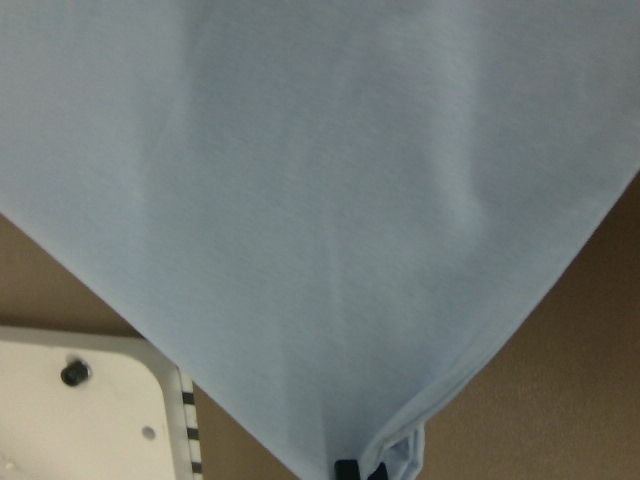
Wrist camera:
**Question:** Judging from the image, how far is the surface at (309,42) from the surface at (270,269) in centimeters?
**Answer:** As the crow flies, the surface at (309,42) to the surface at (270,269) is 8.4 cm.

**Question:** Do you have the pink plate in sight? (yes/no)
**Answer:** no

**Question:** If I'm looking through this camera, how far away is the cloth at (320,200) in centimeters?
**Answer:** The range from the camera to the cloth at (320,200) is 17.4 cm.

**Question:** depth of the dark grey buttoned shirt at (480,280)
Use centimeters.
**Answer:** I'd need a view that shows the dark grey buttoned shirt, and this one doesn't.

**Question:** camera to the surface at (243,309) distance pls
Use centimeters.
**Answer:** Judging by eye, the surface at (243,309) is 17.9 cm from the camera.

